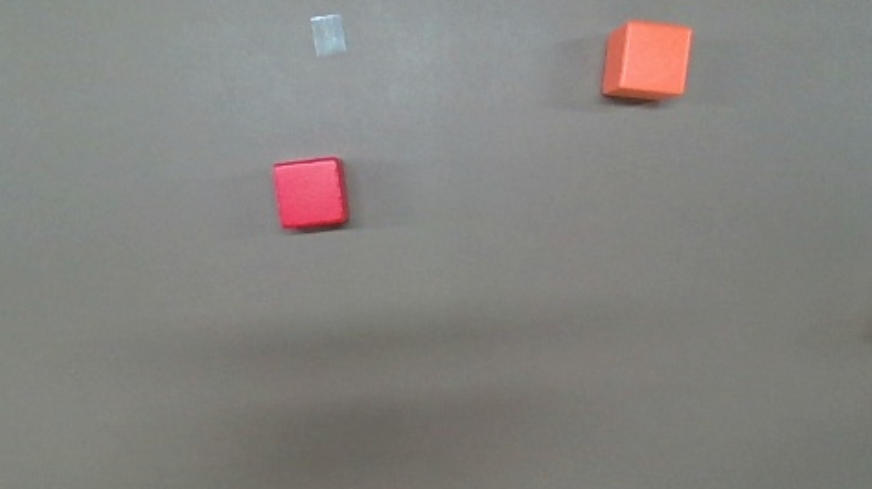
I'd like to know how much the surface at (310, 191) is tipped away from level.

2°

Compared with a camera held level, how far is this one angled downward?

83°

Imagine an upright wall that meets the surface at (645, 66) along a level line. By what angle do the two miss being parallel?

87°

